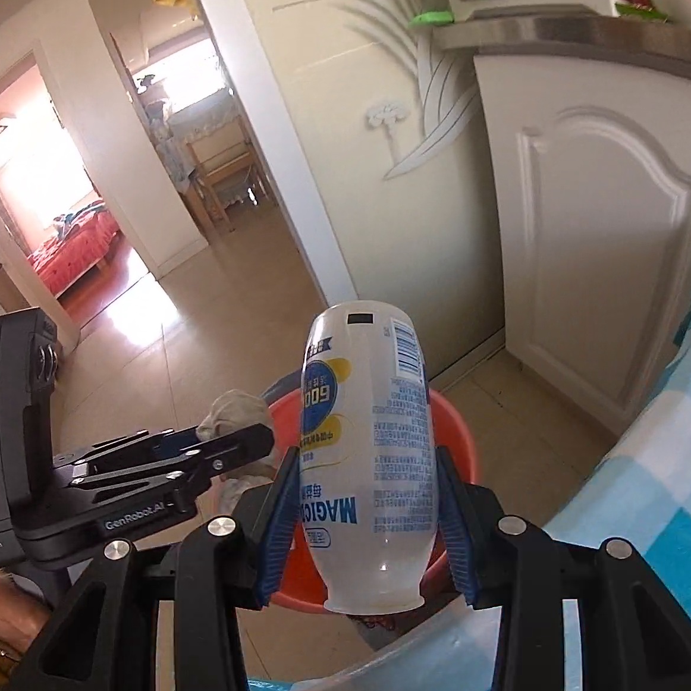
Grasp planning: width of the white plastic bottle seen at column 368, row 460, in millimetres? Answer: 36 millimetres.
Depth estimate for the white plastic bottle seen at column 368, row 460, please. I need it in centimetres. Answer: 8.9 centimetres.
